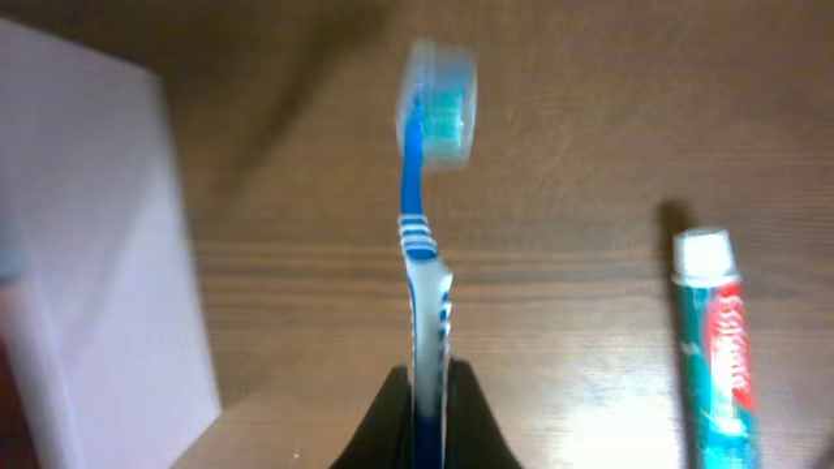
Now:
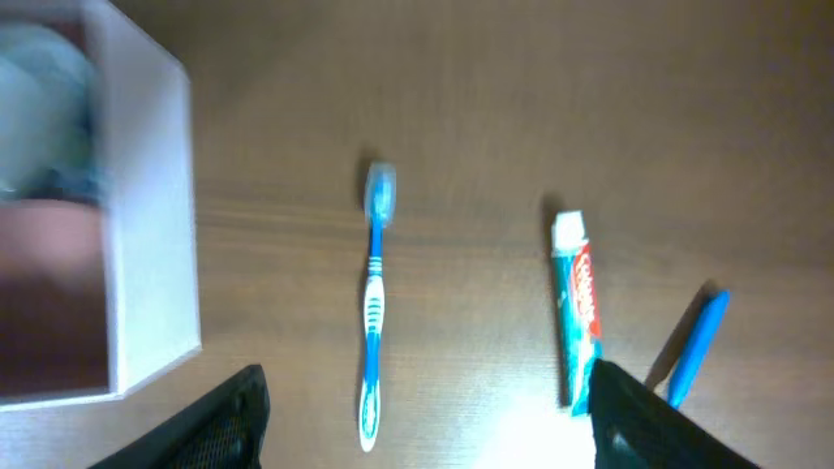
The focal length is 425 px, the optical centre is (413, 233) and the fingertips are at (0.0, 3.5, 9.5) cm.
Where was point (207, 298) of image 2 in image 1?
[224, 360]
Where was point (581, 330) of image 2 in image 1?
[724, 399]
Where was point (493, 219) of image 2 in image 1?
[582, 241]
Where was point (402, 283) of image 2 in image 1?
[457, 333]
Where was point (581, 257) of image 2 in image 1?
[725, 301]
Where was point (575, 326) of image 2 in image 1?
[713, 392]
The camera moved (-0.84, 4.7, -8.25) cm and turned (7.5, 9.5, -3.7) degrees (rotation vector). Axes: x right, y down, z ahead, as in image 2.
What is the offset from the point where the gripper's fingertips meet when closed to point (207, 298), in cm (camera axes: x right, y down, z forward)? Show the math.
Match in image 1: (224, 360)
Lens distortion: small
Without the rotation = (224, 360) rotated by (-7.5, -9.5, 3.7) degrees = (108, 423)
Parallax in y = 423 − 298 = 125 px
Pixels from centre = 423 − 233 = 190 px
Depth = (focal length × move down − pixels from centre × move ahead) / parallax = (425 × 4.7 − 190 × (-8.25)) / 125 = (1997.5 − (-1567.5)) / 125 = 3565 / 125 = 28.5 cm
Right of the camera ≈ -14.0 cm
Down from the camera ≈ 4.5 cm
From the fingertips = (right, down, depth) − fingertips = (-14.0, 4.5, 28.5) − (0.0, 3.5, 9.5) = (-14.0, 1.0, 19.0) cm
Would the fingertips close on that exact spot? no
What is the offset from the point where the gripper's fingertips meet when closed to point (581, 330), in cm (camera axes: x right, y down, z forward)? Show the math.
Match in image 1: (724, 399)
Lens distortion: small
Without the rotation = (724, 399) rotated by (-7.5, -9.5, 3.7) degrees = (629, 464)
Parallax in y = 464 − 330 = 134 px
Pixels from centre = 464 − 233 = 231 px
Depth = (focal length × move down − pixels from centre × move ahead) / parallax = (425 × 4.7 − 231 × (-8.25)) / 134 = (1997.5 − (-1905.75)) / 134 = 3903.25 / 134 = 29.1 cm
Right of the camera ≈ 11.7 cm
Down from the camera ≈ 6.7 cm
From the fingertips = (right, down, depth) − fingertips = (11.7, 6.7, 29.1) − (0.0, 3.5, 9.5) = (11.7, 3.2, 19.6) cm
Would the fingertips close on that exact spot? no
